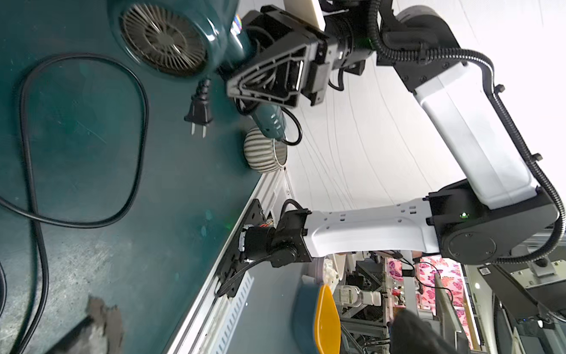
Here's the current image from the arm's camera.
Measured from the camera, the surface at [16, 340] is 229 millimeters away.
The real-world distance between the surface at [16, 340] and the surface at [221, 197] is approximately 335 millimeters.
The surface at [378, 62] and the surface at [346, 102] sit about 388 millimeters from each other.
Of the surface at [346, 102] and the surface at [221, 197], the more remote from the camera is the surface at [346, 102].
